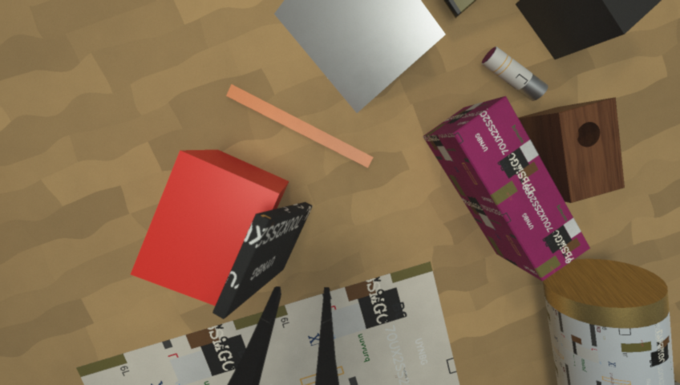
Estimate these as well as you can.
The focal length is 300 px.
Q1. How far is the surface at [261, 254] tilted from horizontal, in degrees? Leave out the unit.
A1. 75

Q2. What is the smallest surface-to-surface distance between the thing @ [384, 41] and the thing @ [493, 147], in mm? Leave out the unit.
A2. 47

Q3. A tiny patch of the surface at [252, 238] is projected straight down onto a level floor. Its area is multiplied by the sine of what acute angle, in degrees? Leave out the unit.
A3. 75

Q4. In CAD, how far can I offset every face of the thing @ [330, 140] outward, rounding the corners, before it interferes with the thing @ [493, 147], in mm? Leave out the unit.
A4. 42

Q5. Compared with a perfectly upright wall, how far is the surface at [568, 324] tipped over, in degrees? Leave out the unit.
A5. 14

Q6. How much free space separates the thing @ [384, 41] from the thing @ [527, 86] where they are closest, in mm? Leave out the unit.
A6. 42

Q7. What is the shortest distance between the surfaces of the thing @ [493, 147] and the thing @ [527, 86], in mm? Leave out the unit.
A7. 31

